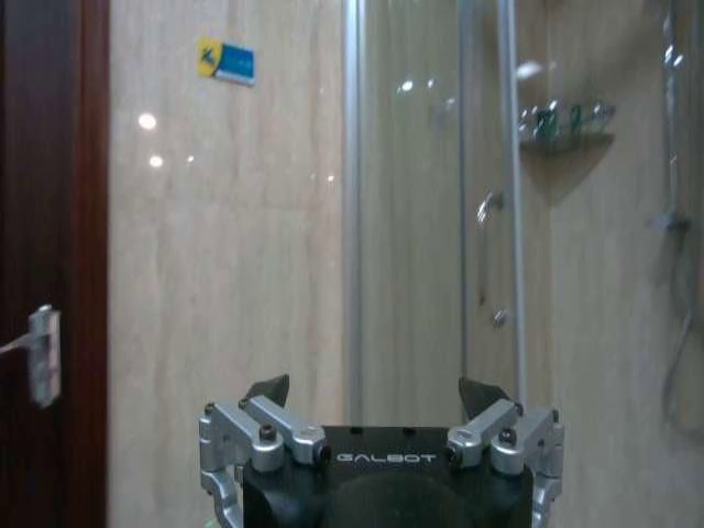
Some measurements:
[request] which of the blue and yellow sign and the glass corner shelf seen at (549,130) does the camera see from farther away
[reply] glass corner shelf
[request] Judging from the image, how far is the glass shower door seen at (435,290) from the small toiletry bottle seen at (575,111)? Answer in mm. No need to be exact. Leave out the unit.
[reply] 916
